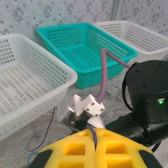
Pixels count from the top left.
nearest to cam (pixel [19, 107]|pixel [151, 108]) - Pixel [151, 108].
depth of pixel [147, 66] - 6.4 inches.
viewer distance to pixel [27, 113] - 12.1 inches.
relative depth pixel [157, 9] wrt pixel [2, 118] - 15.5 inches.
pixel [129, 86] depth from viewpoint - 5.9 inches.
